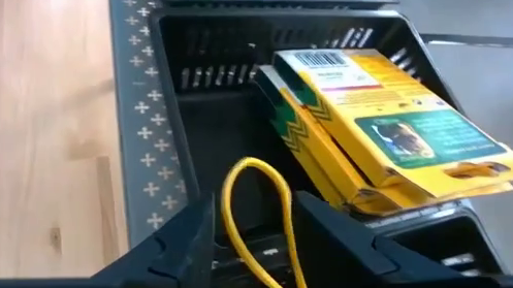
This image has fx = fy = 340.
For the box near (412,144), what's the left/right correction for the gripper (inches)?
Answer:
2.6 inches right
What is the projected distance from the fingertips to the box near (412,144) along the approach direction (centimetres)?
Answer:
about 3.7 centimetres
